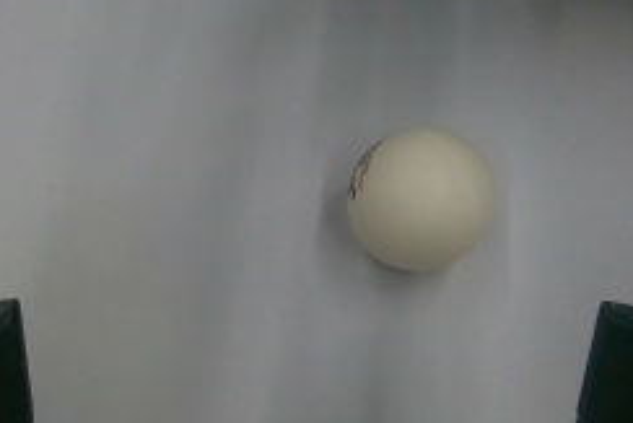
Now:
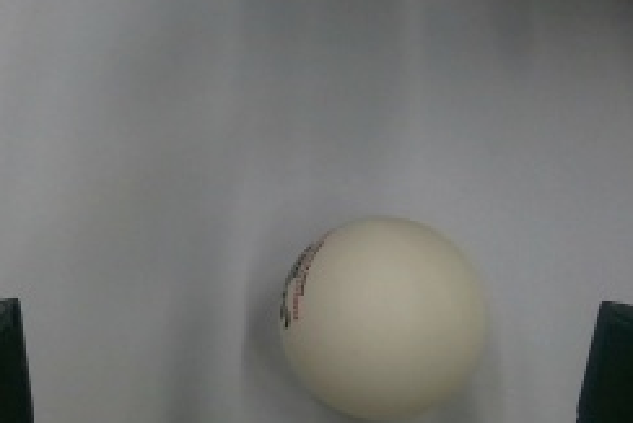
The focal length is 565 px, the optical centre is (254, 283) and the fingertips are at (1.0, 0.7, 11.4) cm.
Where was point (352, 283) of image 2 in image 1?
[404, 170]
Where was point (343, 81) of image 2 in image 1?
[406, 43]
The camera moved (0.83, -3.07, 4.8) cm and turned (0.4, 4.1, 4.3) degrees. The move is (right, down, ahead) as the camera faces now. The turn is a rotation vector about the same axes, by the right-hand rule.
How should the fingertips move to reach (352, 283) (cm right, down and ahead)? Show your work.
Same point in image 1: (404, 170)
Lens distortion: small
Without the rotation = (404, 170) rotated by (-0.4, -4.1, -4.3) degrees = (353, 167)
Shift in y = 167 - 283 = -116 px
Pixels from centre = 167 - 283 = -116 px
Depth = (focal length · move down - pixels from centre · move ahead) / shift = (565 · (-3.07) - (-116) · 4.8) / (-116) = (-1734.55 - (-556.8)) / (-116) = -1177.75 / (-116) = 10.2 cm
Right of the camera = (x - centre x) · depth / focal length = (352 - 254) · 10.2 / 565 = 1.8 cm
Down from the camera = (y - centre y) · depth / focal length = (283 - 283) · 10.2 / 565 = 0.0 cm
Offset = (right, down, depth) - fingertips = (1.8, 0.0, 10.2) - (1.0, 0.7, 11.4) = (0.8, -0.7, -1.2) cm
Would the fingertips close on that exact spot? maybe
